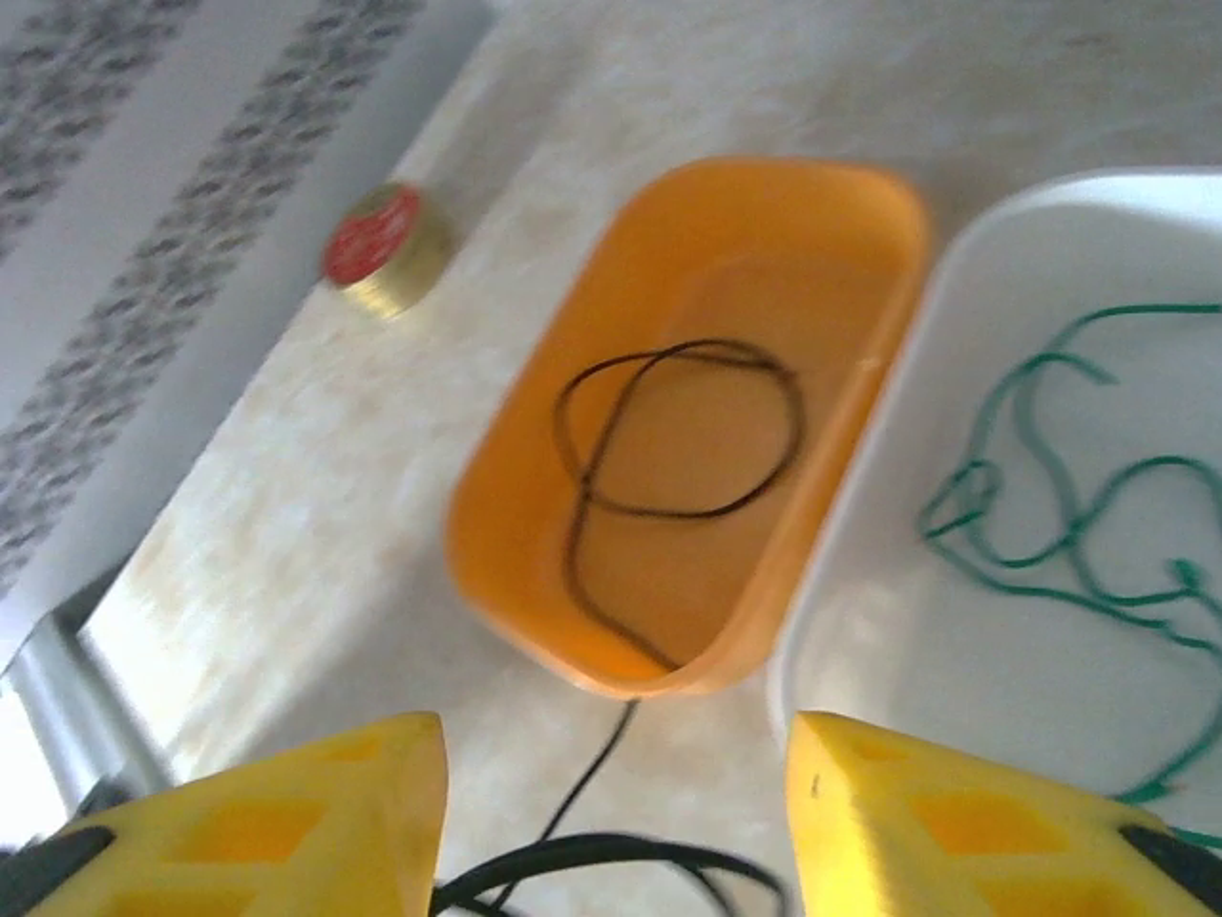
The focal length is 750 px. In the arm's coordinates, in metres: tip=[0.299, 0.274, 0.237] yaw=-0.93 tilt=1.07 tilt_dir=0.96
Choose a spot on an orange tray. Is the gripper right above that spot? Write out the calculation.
Orange tray: pixel (491, 501)
Where the gripper would land: (925, 845)
Offset right in the image ≈ -0.161 m
Offset up in the image ≈ 0.154 m
Image right, in the arm's axes = (cos(yaw), sin(yaw)) = (cos(-0.93), sin(-0.93)) = (0.598, -0.802)
Image up, in the arm's axes = (-sin(yaw), cos(yaw)) = (0.802, 0.598)
Move = offset right × image right + offset up × image up = -0.161 × (0.598, -0.802) + 0.154 × (0.802, 0.598) = (0.027, 0.221) m
Target = tip + move = (0.299, 0.274) + (0.027, 0.221) = (0.326, 0.495) m
Length of the move = √(0.027² + 0.221²) = 0.223 m
Lined up (within 0.02 m)? 0.223 ≥ 0.02, so no
